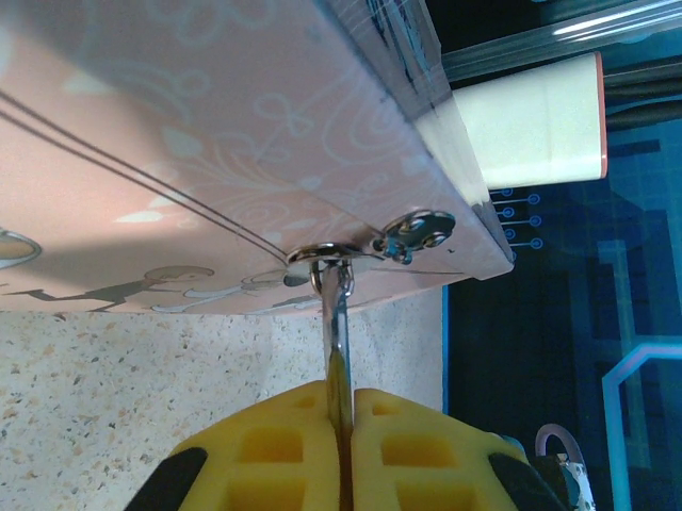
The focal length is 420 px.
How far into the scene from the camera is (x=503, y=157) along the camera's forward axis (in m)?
0.463

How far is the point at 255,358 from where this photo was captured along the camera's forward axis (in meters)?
0.218

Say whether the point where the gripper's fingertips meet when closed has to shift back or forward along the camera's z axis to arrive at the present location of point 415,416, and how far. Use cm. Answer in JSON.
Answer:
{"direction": "back", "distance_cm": 2.0}

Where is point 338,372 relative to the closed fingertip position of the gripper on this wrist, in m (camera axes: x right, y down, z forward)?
(-0.002, -0.014, -0.023)

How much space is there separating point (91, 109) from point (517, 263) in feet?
2.192

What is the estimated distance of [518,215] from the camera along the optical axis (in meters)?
0.655

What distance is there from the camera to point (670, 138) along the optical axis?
23.06 inches

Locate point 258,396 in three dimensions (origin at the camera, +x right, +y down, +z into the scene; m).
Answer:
(-0.043, 0.075, 0.218)

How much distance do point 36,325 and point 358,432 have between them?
0.112 meters

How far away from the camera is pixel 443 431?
6.9 cm

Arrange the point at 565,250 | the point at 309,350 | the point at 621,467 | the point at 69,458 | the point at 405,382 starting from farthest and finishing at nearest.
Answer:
1. the point at 565,250
2. the point at 621,467
3. the point at 405,382
4. the point at 309,350
5. the point at 69,458

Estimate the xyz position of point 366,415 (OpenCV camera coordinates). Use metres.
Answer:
(0.004, 0.029, 0.074)

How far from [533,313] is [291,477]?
0.627m

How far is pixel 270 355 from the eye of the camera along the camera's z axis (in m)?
0.230

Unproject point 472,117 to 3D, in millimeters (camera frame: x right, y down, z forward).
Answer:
(150, -157, 471)

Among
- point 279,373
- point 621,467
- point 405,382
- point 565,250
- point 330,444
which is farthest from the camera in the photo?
point 565,250

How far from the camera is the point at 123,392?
150 millimetres

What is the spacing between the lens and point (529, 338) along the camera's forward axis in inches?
23.80

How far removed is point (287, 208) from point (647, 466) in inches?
25.64

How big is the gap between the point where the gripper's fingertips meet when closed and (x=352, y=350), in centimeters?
23.4

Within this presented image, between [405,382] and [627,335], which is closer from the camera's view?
[405,382]

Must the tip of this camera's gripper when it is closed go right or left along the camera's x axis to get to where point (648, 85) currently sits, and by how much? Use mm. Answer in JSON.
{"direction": "right", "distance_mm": 342}

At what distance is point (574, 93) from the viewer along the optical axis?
418 millimetres

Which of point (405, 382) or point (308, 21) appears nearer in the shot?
point (308, 21)

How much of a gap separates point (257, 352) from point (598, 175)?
40.2 cm

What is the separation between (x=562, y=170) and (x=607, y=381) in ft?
1.001

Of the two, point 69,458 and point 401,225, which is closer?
point 401,225
